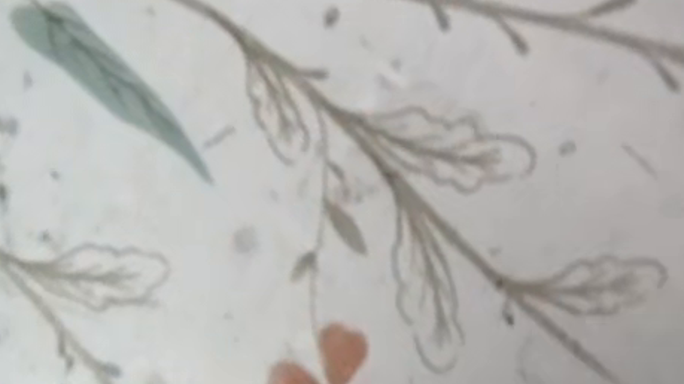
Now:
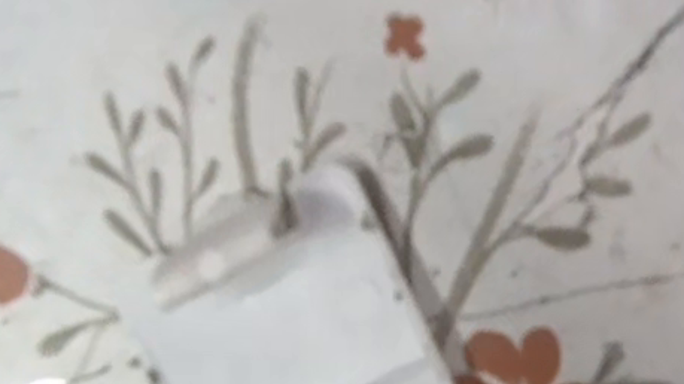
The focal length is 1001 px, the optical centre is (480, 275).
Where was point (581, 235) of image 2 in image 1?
out of view
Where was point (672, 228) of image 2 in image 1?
out of view
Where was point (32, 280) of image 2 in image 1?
out of view
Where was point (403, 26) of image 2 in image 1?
out of view
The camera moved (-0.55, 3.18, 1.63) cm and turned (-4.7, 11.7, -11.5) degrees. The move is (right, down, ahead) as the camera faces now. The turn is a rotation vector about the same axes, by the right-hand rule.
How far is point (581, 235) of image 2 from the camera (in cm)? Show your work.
Same point in image 1: out of view, so can't triangulate
Depth by eye ≈ 9.1 cm
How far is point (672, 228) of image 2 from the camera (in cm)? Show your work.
Same point in image 1: out of view, so can't triangulate
Depth by eye ≈ 9.1 cm
